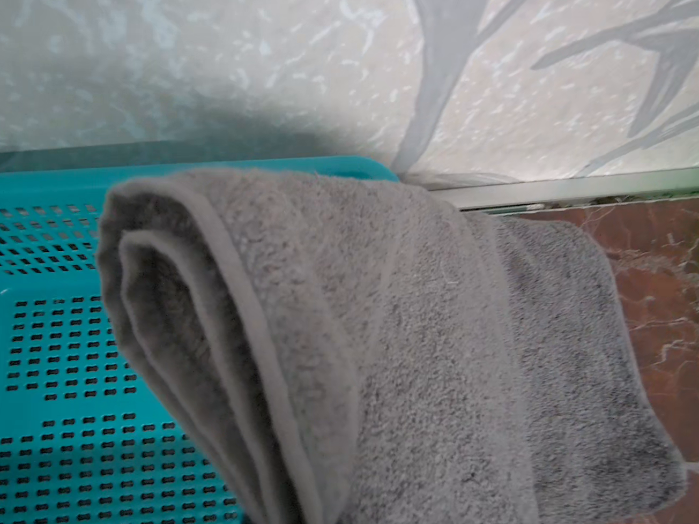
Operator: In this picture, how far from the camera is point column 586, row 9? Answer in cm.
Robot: The depth is 22.8 centimetres.
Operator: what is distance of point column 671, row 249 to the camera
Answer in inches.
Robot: I'd estimate 15.5 inches.
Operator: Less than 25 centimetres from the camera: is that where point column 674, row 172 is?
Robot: Nope
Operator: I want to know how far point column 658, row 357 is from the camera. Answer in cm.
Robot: Estimated at 35.9 centimetres.
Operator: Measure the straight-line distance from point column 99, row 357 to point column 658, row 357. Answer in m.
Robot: Just about 0.478 metres.
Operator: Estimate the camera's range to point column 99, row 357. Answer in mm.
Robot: The camera is 261 millimetres from point column 99, row 357.
